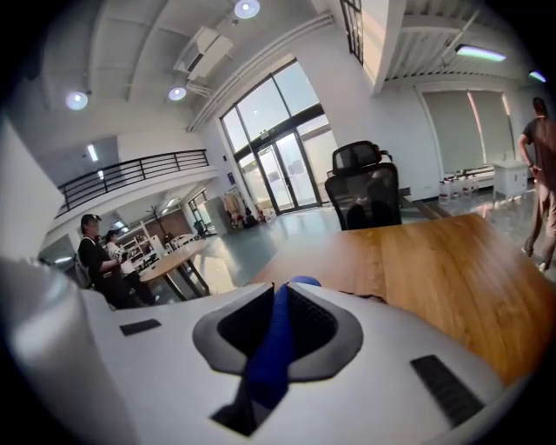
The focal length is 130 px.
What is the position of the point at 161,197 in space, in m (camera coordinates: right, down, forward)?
(-4.921, -0.875, 4.390)

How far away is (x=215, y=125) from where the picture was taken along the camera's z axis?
4301 millimetres

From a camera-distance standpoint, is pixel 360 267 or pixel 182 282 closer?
pixel 360 267

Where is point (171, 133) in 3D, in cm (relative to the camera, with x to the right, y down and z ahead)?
(-426.6, -339.5, 381.1)

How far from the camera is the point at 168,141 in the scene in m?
3.753

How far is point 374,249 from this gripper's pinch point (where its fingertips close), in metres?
0.483

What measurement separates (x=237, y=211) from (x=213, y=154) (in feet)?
8.776

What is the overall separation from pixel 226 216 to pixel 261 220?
6.259ft

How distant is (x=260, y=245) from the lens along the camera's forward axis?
9.800 feet

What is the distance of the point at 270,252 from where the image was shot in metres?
2.490

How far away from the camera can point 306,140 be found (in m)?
3.417

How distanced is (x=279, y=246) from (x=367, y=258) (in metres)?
2.271

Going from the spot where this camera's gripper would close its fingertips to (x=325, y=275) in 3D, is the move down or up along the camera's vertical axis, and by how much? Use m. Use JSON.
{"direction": "down", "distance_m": 0.140}

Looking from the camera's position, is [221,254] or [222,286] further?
[221,254]

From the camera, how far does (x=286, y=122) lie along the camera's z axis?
3.387 m

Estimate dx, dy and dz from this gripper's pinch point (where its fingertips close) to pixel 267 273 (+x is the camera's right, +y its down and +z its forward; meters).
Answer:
(-0.043, 0.183, 0.435)

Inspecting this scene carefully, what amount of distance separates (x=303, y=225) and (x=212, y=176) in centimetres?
438.5

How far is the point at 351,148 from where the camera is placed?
80.0 centimetres

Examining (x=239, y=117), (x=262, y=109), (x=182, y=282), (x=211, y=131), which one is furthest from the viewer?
(x=211, y=131)

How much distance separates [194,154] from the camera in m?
4.648

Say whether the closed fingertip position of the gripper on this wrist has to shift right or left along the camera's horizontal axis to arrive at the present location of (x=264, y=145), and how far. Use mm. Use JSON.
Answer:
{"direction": "left", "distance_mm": 464}

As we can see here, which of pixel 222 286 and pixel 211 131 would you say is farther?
pixel 211 131

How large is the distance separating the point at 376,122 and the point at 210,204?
20.734ft

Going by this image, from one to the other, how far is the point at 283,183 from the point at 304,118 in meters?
2.086

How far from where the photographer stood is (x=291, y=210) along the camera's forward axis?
14.944 ft

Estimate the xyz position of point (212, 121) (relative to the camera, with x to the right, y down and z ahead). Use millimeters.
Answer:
(-2688, -3948, 4277)

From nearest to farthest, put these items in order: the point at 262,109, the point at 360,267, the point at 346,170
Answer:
the point at 360,267 → the point at 346,170 → the point at 262,109
